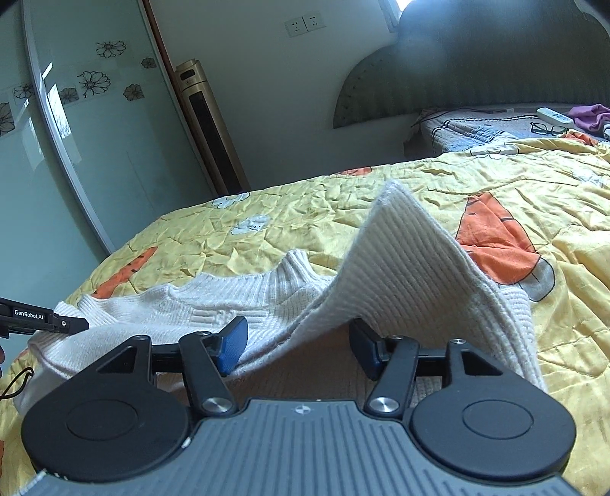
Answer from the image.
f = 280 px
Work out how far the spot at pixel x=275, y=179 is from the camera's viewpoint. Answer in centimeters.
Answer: 144.0
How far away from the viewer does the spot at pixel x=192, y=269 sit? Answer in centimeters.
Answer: 40.1
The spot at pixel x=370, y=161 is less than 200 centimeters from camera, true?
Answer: Yep.
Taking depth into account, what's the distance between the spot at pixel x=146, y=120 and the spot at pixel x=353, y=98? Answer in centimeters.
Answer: 98.3
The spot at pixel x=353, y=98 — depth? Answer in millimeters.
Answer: 1141
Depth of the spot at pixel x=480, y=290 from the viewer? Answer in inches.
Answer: 4.2
